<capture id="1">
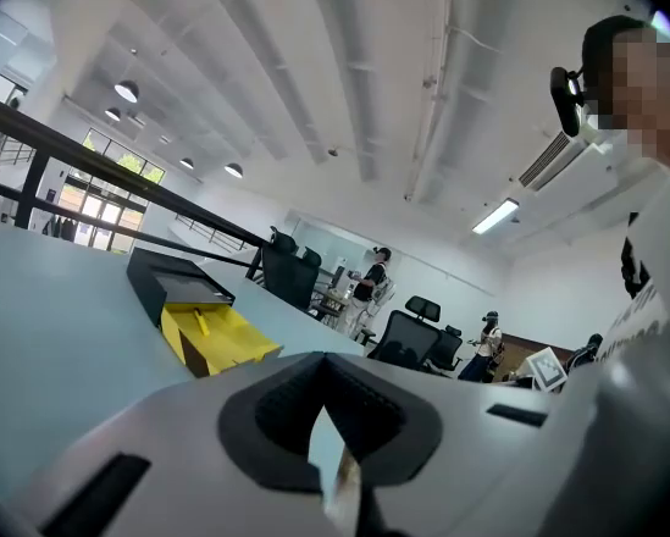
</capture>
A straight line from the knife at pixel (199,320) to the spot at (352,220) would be 4.5 m long.
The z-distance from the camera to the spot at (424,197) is 4.1 m.
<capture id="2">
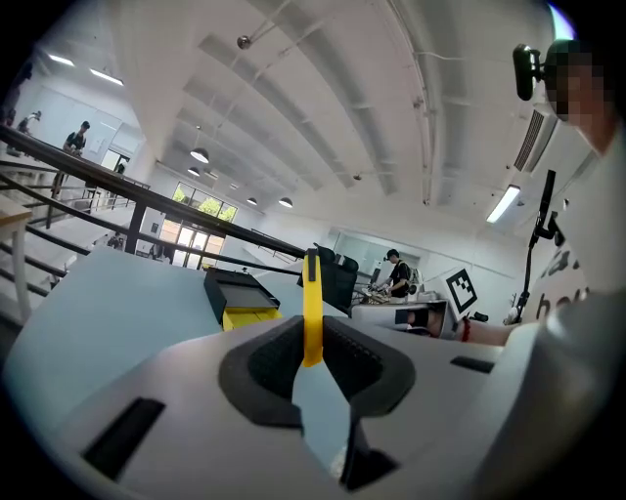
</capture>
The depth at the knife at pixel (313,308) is 0.1 m.
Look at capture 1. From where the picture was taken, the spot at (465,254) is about 4.0 m away.
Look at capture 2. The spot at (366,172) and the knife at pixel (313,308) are 4.5 m apart.
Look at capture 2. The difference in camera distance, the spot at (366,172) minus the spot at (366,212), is -0.9 m.
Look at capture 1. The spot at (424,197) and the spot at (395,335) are 3.7 m apart.
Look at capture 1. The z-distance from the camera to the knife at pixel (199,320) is 0.4 m.
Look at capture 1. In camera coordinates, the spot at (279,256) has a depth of 1.4 m.
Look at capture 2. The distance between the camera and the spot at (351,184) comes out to 4.6 m.
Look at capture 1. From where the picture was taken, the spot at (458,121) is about 1.9 m away.
